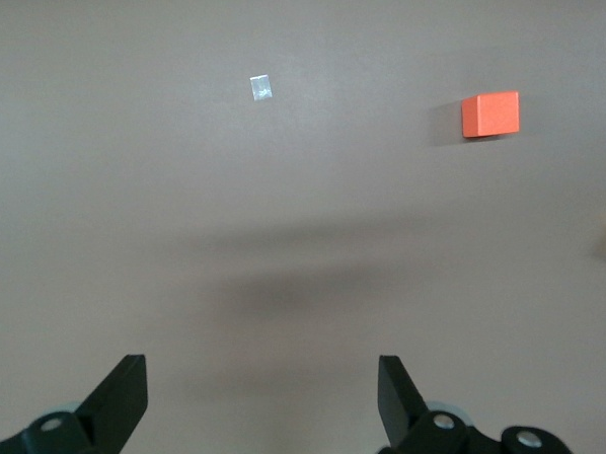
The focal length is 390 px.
### The orange cube at pixel (488, 116) left of the gripper?
1. Yes
2. No
2

### Going 0.6 metres along the direction the fingers point: short of the orange cube at pixel (488, 116) still?
1. No
2. Yes
1

